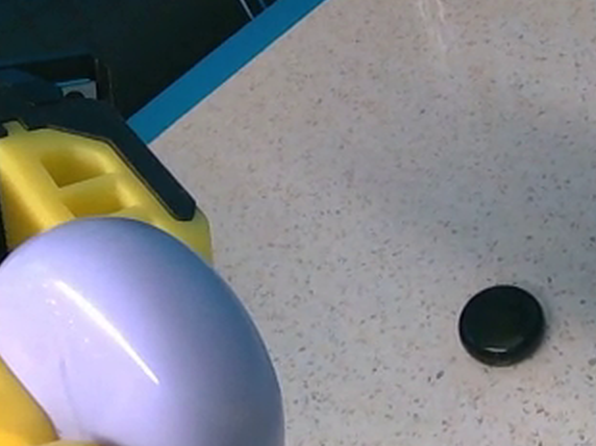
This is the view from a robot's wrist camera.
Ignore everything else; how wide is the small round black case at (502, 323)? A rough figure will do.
~5 centimetres.
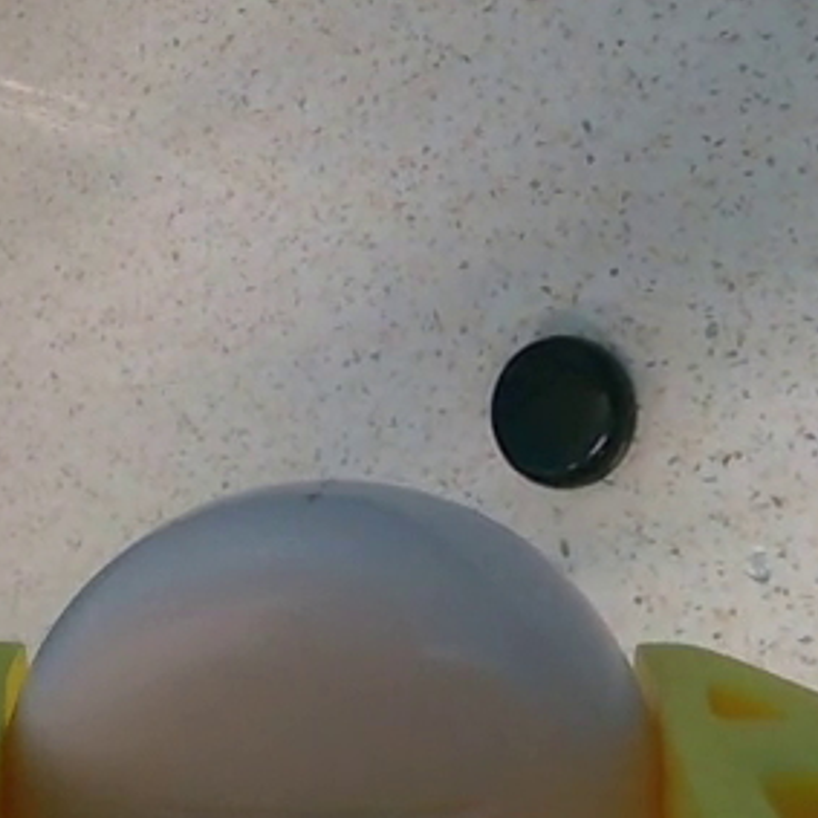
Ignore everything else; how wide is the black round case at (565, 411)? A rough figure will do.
~5 centimetres.
